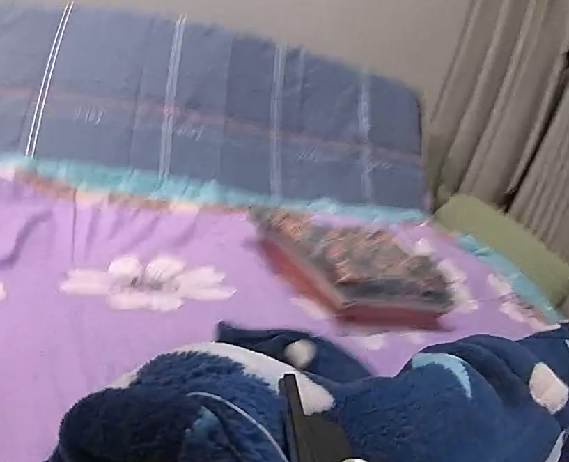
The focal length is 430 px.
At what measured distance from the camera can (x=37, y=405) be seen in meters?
0.276

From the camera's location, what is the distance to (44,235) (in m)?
0.605

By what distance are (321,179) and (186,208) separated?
18.36 inches

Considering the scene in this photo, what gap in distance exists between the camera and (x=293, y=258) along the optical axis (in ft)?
2.062

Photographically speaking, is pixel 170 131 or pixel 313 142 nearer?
pixel 170 131

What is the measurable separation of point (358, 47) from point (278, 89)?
1.490 ft

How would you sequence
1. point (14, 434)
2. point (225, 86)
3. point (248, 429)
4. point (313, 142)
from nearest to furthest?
point (248, 429), point (14, 434), point (225, 86), point (313, 142)

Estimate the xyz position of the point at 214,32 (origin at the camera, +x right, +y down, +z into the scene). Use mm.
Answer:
(-184, -558, 1092)

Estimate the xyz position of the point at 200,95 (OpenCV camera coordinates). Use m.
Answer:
(-0.209, -0.352, 1.046)

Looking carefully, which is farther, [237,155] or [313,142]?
[313,142]

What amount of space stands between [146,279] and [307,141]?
0.754 metres

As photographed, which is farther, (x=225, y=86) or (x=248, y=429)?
(x=225, y=86)

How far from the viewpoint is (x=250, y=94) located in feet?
3.711

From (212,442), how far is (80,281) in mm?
505

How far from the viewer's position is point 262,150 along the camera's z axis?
112.7 centimetres

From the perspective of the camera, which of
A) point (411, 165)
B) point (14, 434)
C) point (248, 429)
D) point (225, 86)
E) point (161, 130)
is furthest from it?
point (411, 165)

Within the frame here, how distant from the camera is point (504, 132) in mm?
1435

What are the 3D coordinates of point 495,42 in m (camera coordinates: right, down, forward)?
(0.850, -0.772, 1.455)

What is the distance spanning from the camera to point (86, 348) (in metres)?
0.358

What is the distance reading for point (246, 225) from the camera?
855 mm

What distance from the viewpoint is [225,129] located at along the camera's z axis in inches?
42.24

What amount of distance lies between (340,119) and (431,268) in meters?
0.772

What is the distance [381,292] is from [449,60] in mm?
1486
